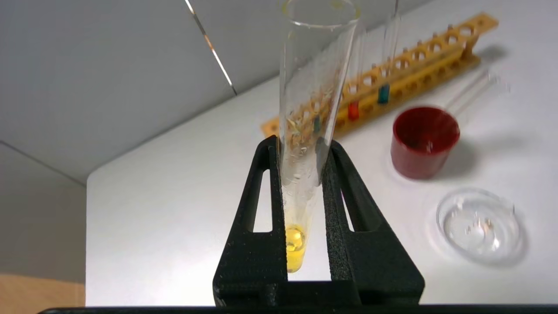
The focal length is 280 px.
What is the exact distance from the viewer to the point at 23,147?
529mm

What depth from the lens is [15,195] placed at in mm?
602

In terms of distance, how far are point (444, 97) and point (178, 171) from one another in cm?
52.2

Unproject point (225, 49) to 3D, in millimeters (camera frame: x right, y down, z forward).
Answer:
(-101, -208, 555)

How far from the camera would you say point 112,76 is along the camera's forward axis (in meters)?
0.50

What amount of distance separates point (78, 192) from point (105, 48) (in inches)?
15.32

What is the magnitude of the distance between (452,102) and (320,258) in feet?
1.16

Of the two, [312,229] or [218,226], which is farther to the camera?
[218,226]

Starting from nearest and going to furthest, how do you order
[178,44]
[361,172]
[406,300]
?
[406,300] < [361,172] < [178,44]

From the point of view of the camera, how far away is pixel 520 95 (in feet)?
1.51

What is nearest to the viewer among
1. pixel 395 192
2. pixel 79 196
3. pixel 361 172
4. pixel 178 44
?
pixel 395 192

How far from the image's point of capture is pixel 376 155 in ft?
1.55

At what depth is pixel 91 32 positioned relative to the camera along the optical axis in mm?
440

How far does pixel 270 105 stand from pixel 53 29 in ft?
1.23

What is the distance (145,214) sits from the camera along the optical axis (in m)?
0.54

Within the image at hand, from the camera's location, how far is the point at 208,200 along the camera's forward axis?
0.52 m

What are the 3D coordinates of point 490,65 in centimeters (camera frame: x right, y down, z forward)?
(39.0, -16.3, 50.7)

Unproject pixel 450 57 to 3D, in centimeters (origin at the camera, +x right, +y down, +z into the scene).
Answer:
(31.2, -17.4, 50.1)

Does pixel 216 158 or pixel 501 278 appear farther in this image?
pixel 216 158

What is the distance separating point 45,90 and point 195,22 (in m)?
0.28

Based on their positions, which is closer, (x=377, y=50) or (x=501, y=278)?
(x=501, y=278)

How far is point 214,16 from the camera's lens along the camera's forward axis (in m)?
0.50

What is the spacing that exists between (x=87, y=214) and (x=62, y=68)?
29.2 cm
